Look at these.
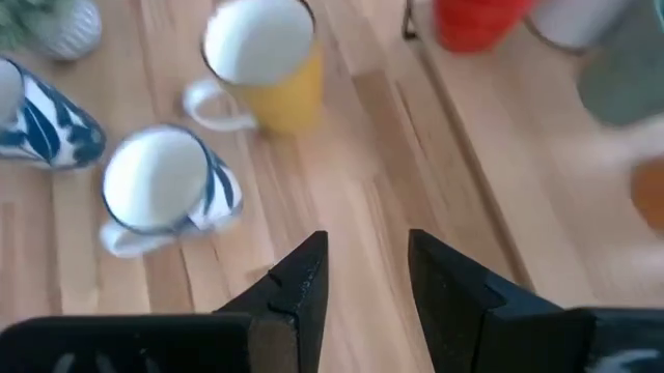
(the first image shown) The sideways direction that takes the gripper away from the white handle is right.
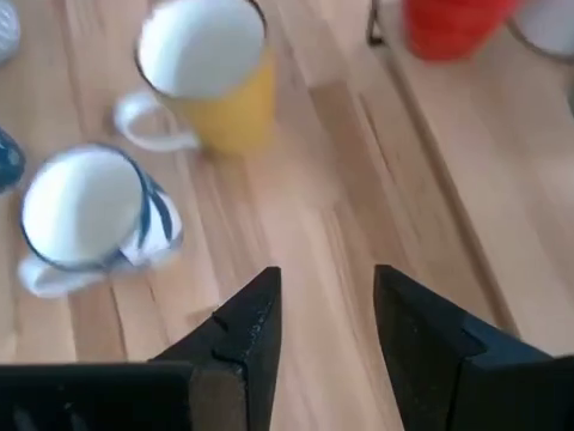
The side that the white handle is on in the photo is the left.
